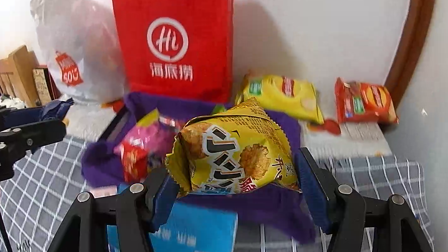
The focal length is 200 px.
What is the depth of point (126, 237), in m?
0.044
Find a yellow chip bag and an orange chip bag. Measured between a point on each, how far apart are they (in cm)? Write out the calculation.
Yellow chip bag: pixel (294, 97), depth ≈ 40.1 cm
Orange chip bag: pixel (359, 102), depth ≈ 40.0 cm
Gap in the image plane ≈ 16.8 cm
Depth gap = 40.1 − 40.0 = 0.1 cm
Distance = √(gap in the image plane² + depth gap²) = √(16.8² + 0.1²) = 16.8 cm
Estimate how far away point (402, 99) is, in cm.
43.1
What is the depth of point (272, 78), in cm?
43.0
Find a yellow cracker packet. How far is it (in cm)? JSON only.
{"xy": [234, 150], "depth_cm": 8.7}
